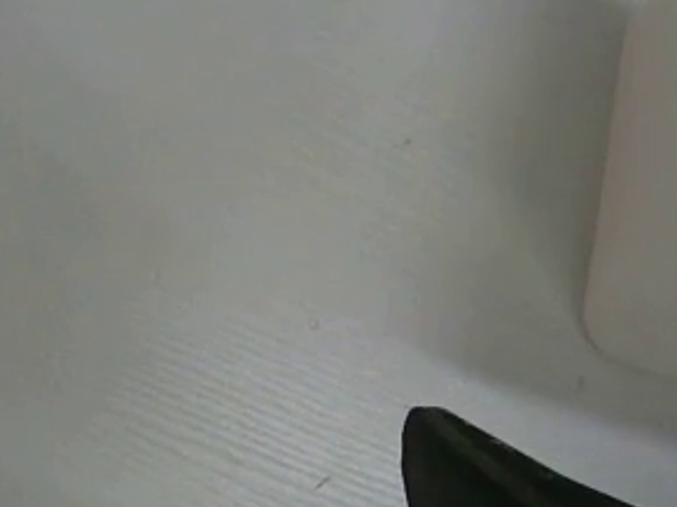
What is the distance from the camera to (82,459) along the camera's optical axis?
23.2cm

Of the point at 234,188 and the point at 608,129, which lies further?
the point at 608,129

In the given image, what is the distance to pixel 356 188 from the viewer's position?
0.287 m

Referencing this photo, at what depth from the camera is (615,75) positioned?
1.111 ft

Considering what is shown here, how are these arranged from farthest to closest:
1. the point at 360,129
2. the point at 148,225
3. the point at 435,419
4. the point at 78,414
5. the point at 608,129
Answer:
1. the point at 608,129
2. the point at 360,129
3. the point at 148,225
4. the point at 78,414
5. the point at 435,419

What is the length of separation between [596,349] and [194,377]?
13.2 cm

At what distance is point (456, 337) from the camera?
286 millimetres

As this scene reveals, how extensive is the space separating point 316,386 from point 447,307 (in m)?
0.050

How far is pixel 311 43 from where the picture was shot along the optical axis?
0.970 ft

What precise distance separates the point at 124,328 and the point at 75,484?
0.045 metres

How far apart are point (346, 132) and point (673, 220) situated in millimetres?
96

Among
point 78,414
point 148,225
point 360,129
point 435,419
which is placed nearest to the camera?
point 435,419

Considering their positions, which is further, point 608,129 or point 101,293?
point 608,129

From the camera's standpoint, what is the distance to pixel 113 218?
25.4cm

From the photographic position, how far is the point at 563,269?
0.308m

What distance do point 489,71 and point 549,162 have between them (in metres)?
0.036

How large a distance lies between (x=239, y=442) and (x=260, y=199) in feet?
0.237

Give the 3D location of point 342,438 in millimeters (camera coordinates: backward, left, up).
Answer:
(-263, -1, -53)

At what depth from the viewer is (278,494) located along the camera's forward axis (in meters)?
0.251

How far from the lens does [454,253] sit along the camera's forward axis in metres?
0.294

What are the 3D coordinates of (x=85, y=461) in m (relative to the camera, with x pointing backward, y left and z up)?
(-0.232, 0.067, -0.055)

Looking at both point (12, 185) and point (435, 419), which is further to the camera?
point (12, 185)

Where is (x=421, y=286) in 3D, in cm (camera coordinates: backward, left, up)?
(-28.6, -2.4, -1.0)
